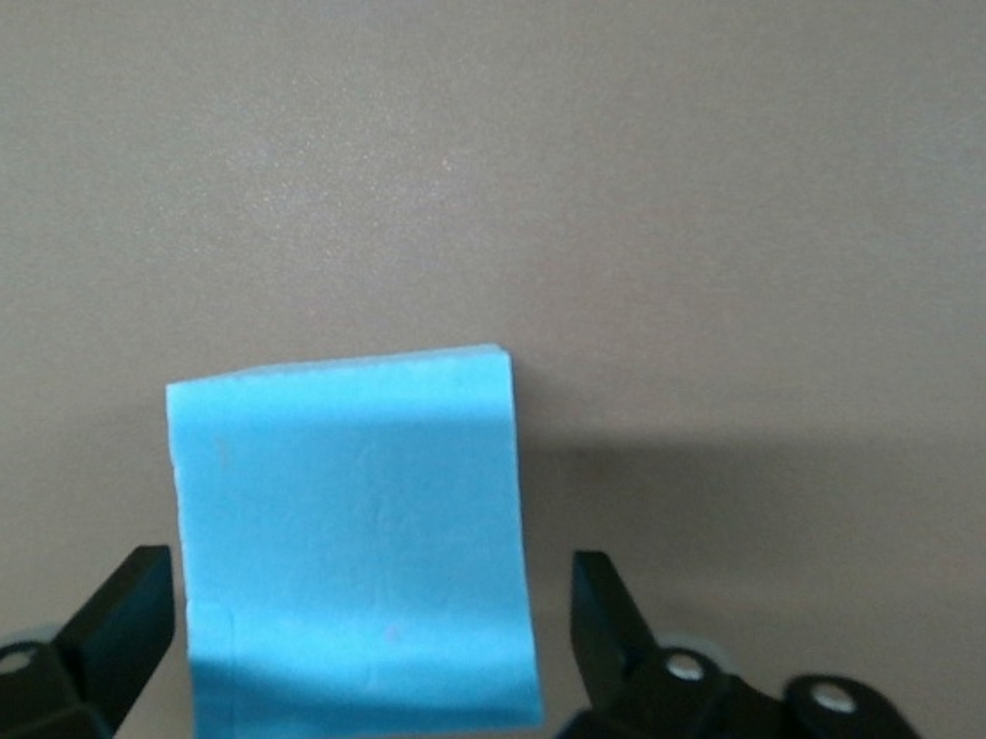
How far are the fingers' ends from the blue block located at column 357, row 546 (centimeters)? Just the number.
5.4

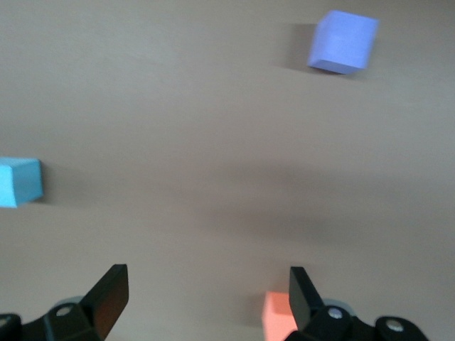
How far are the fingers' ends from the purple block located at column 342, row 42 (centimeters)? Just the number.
33.2

